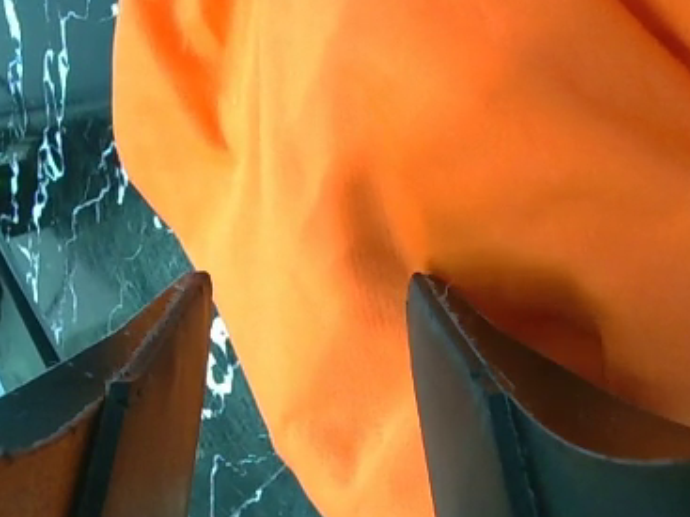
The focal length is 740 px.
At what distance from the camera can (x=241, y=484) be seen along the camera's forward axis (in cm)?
32.8

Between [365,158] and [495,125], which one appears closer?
[495,125]

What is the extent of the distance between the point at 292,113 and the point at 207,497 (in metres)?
0.252

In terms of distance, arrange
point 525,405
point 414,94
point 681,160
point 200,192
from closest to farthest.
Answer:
point 525,405 < point 681,160 < point 414,94 < point 200,192

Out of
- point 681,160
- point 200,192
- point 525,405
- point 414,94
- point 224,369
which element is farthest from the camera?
point 224,369

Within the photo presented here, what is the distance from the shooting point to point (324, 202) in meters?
0.157

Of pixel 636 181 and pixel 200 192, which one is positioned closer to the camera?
pixel 636 181

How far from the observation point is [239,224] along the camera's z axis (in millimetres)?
197

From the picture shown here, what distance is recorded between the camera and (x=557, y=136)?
119 mm

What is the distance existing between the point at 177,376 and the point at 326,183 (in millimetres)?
58

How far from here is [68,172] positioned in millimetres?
374

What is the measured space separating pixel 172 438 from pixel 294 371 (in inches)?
2.53

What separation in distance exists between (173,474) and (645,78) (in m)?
0.094

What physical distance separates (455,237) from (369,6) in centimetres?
4.7

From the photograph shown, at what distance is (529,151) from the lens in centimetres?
12.2

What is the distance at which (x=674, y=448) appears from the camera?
69 mm

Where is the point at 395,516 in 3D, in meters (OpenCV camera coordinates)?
(0.011, 0.054, 0.162)

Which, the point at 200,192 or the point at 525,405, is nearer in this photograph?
the point at 525,405

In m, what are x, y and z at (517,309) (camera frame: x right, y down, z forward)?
(0.031, 0.009, 0.134)

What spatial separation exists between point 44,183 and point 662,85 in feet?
1.201

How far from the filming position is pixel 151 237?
322 millimetres

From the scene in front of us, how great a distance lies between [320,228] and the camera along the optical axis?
0.158m

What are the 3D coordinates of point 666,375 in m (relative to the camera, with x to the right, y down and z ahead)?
(0.048, 0.017, 0.114)
